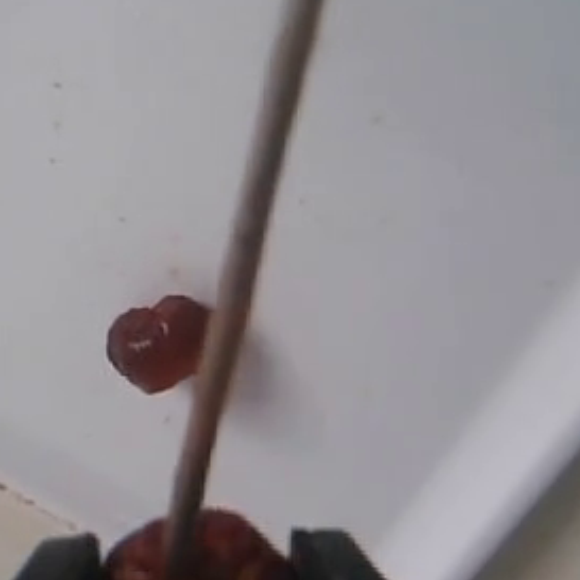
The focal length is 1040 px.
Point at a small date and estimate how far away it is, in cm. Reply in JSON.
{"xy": [156, 345], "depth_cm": 22.6}
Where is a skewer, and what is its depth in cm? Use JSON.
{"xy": [262, 190], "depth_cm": 22.0}
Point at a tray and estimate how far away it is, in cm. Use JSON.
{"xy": [502, 126], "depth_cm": 20.4}
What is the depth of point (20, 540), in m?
0.287
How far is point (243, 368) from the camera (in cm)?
24.3
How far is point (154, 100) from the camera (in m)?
0.223
